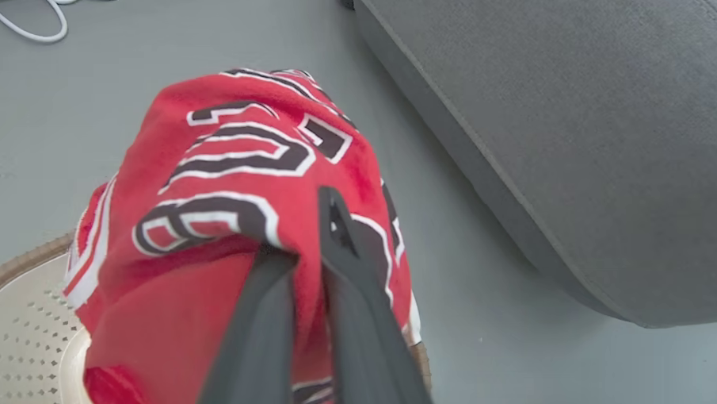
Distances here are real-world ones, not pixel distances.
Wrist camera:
[INFO] the spot at (203, 113) → the spot at (674, 1) length: 33.0 centimetres.
[INFO] 3D dist the spot at (493, 91) to the spot at (631, 374): 40.5 centimetres.
[INFO] depth of the spot at (585, 335): 52.3 centimetres.
[INFO] depth of the spot at (25, 355): 27.7 centimetres.
[INFO] the spot at (493, 91) vs the spot at (203, 113) nearer: The spot at (203, 113).
[INFO] the spot at (631, 374) behind the spot at (674, 1) (depth): 24.7 centimetres.
[INFO] the spot at (693, 169) depth: 28.9 centimetres.
